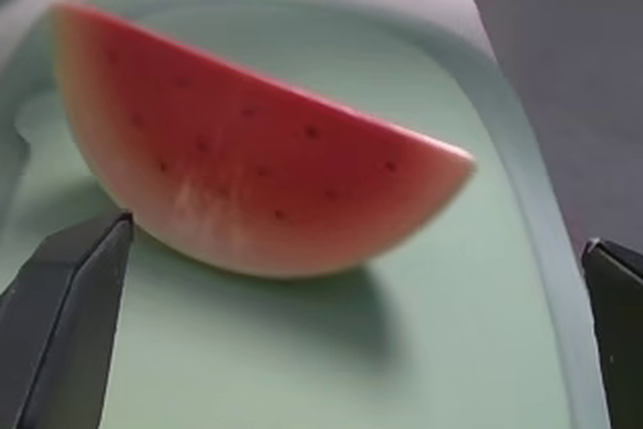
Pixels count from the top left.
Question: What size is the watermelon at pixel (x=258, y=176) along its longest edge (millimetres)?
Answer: 113 mm or so.

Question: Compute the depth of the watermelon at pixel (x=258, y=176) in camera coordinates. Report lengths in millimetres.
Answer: Maybe 242 mm.

